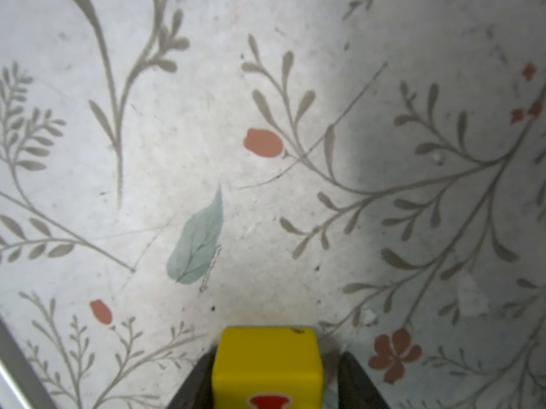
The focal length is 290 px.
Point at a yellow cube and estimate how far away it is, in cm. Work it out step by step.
Pixel: (268, 371)
Edges: (213, 395), (322, 395)
Size in pixels = 322 − 213 = 109 px
Real size ≈ 2.8 cm
Distance from the camera = focal length × real size ÷ size in pixels = 290 × 2.8 ÷ 109 = 7.4 cm
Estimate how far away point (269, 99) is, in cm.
7.7
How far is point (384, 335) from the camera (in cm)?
9.5
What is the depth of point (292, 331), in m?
0.089
